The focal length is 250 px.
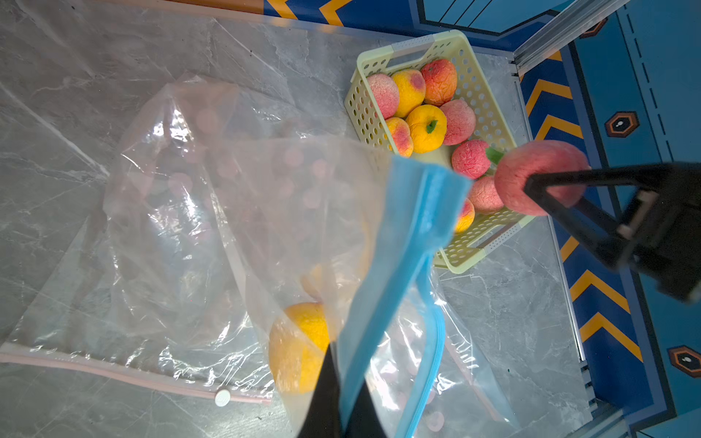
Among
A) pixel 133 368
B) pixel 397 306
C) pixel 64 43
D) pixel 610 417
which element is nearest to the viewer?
pixel 397 306

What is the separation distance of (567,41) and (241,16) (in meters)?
0.642

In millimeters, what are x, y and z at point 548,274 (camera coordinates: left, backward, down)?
(-405, -484, 111)

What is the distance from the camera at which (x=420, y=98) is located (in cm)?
37.8

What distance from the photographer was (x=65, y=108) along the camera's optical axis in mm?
277

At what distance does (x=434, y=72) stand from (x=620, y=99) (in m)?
0.375

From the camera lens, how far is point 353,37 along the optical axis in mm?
423

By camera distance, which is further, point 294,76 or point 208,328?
point 294,76

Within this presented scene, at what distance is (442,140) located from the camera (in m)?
0.380

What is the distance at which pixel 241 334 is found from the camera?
300mm

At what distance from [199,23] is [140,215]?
25.8cm

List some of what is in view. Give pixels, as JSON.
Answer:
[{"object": "clear zip-top bag", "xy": [410, 235]}, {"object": "yellow-orange peach", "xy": [300, 349]}]

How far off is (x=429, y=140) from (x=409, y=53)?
12.3 centimetres

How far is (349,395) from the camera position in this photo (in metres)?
0.068

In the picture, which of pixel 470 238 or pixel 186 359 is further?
pixel 470 238

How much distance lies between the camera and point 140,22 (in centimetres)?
31.5

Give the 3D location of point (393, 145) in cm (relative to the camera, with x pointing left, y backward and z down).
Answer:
(-6.3, -31.3, -8.2)

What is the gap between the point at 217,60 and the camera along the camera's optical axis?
33.9 cm
